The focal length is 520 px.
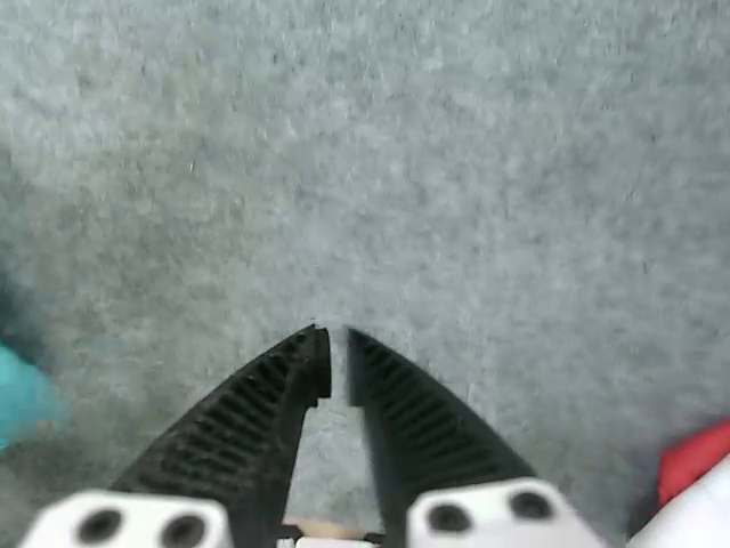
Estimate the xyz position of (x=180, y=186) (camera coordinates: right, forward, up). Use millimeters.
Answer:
(-91, 266, 41)

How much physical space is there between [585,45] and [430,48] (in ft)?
0.241

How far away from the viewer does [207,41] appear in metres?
0.255

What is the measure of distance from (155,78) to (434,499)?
0.248 meters

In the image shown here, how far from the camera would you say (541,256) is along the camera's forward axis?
0.869 feet

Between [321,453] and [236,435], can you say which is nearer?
[236,435]

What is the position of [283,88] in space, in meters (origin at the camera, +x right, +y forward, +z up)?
(-0.037, 0.256, 0.088)

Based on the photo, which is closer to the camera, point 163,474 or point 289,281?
point 163,474

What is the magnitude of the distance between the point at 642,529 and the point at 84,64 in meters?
0.368

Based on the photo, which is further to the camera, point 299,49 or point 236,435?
point 299,49

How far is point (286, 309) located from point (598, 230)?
0.164m

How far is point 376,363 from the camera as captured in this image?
118 mm

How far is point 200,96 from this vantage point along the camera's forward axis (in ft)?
0.848

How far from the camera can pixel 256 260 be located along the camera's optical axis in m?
0.271

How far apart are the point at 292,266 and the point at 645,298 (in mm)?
182

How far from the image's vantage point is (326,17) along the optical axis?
0.251m

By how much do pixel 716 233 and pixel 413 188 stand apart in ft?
0.501

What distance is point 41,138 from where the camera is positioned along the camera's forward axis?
0.265 metres

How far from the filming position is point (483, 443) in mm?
90

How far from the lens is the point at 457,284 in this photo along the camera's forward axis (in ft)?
0.883

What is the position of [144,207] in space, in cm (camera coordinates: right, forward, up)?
(-11.1, 26.8, 3.1)
